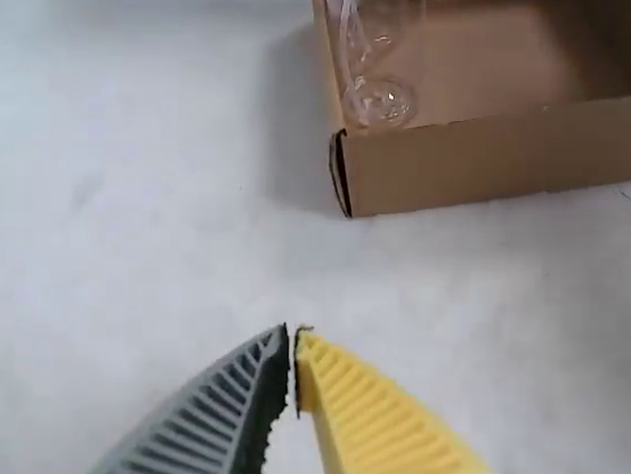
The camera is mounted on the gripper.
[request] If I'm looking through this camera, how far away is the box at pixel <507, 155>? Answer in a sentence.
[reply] I'd say 24.6 centimetres.
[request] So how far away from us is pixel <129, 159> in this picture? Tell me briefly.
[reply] 32.8 centimetres from the camera.
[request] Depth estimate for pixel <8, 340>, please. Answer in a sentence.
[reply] The depth is 26.9 centimetres.
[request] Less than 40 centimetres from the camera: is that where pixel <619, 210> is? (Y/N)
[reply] Y
